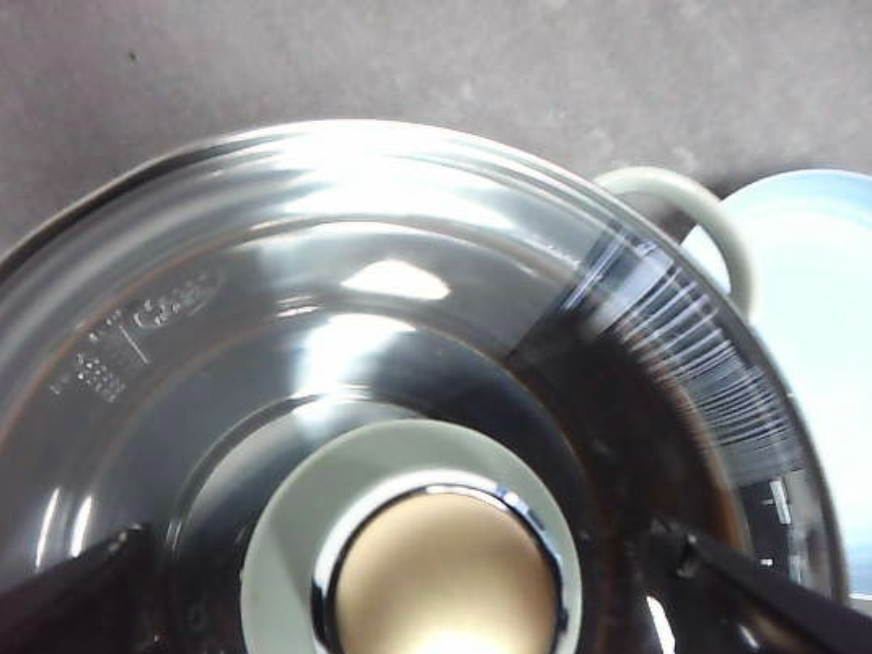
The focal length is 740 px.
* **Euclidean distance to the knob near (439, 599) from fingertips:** 3.0 centimeters.
